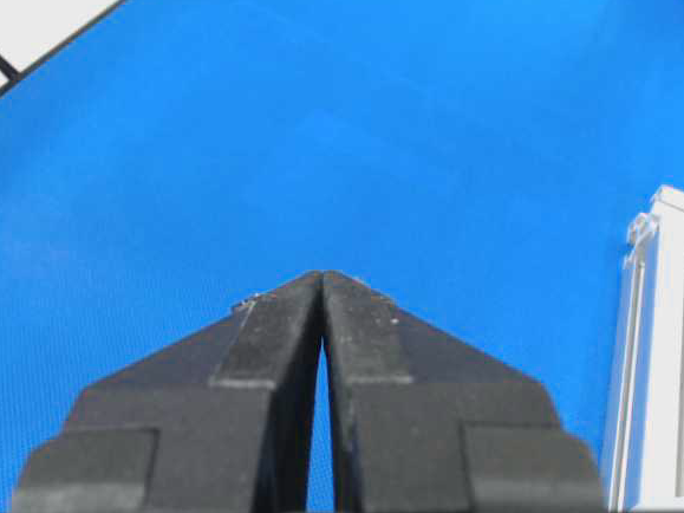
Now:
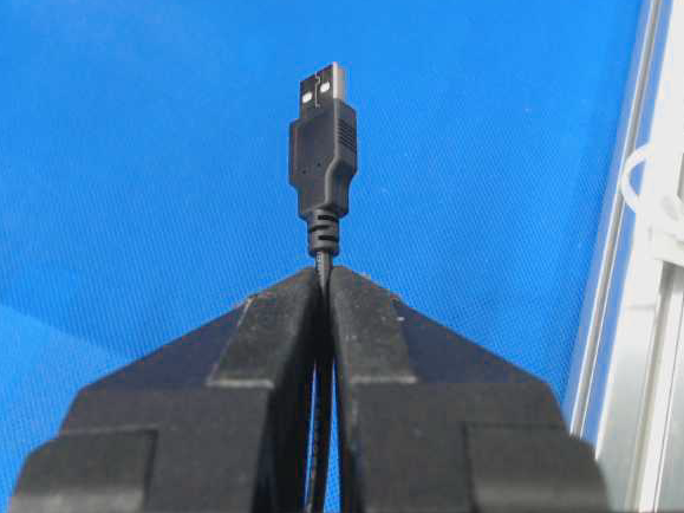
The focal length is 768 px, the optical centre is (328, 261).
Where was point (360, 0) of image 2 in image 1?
hidden
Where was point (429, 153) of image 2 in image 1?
hidden
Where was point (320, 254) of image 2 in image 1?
moved
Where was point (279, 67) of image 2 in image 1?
hidden
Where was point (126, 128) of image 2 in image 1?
hidden
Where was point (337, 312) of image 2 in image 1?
on the gripper
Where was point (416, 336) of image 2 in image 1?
on the gripper
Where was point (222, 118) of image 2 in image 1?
hidden
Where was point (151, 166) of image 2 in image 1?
hidden
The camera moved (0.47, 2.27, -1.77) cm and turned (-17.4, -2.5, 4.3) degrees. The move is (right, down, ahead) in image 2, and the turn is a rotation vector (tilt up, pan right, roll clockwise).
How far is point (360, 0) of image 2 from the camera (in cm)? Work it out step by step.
Match in image 1: hidden, so can't triangulate
Depth ≈ 29.2 cm
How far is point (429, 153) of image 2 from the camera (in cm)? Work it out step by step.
Match in image 1: hidden, so can't triangulate
Depth ≈ 26.8 cm
